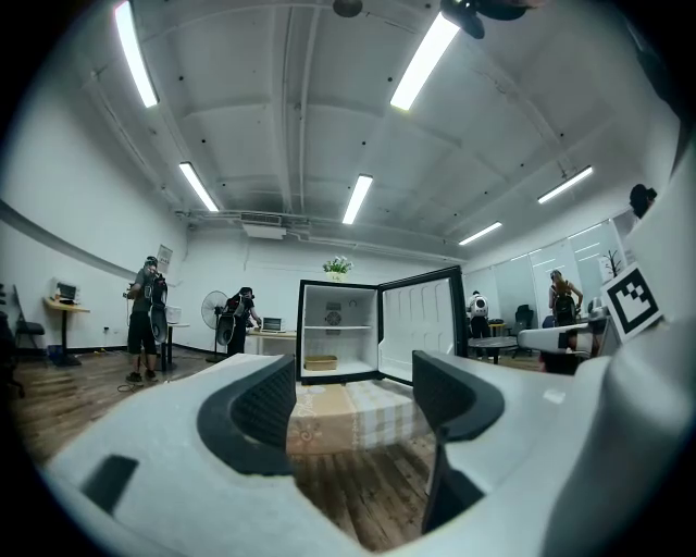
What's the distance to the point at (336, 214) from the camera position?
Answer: about 3.92 metres
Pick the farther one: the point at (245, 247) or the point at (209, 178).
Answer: the point at (245, 247)
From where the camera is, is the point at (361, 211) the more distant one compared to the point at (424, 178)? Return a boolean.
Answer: true
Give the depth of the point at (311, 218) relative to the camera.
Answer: about 3.13 metres
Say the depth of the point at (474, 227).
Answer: about 4.26 metres
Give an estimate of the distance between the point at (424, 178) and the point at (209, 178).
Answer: about 4.18 metres
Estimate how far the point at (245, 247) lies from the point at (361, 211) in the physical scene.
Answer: about 3.03 metres
